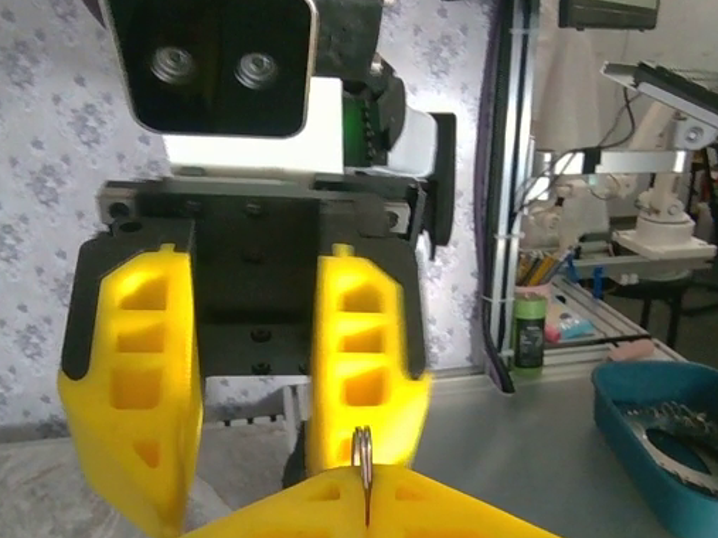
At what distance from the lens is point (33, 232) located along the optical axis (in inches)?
25.66

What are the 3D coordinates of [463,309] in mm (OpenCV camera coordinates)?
(147, 57, 778)

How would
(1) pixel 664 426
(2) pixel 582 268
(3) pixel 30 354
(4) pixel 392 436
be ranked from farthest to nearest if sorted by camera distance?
(2) pixel 582 268
(3) pixel 30 354
(1) pixel 664 426
(4) pixel 392 436

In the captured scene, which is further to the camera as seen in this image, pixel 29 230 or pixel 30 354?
pixel 30 354

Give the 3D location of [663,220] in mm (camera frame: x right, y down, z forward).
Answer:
(637, -102, 1162)

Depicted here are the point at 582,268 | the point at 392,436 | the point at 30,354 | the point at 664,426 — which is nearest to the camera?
the point at 392,436

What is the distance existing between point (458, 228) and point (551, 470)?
1.042 ft

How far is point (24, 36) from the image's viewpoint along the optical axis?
1.931 feet

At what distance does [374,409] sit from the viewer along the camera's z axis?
0.396 ft

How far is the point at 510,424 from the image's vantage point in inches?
26.46

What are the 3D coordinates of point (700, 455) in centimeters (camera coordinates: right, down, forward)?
(37.4, 20.4, 59.6)

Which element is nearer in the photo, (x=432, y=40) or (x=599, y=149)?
(x=432, y=40)

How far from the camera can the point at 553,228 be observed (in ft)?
3.765

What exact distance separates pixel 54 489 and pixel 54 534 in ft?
0.230

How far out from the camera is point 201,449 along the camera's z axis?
2.094ft

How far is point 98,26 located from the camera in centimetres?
59.7

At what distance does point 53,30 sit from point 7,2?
4.7 cm

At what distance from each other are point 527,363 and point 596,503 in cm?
25.2

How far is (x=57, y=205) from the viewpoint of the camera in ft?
2.124

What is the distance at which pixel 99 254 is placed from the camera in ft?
0.440

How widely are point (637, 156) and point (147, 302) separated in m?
0.720

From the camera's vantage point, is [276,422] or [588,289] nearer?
[276,422]

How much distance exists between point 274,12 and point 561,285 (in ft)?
3.513
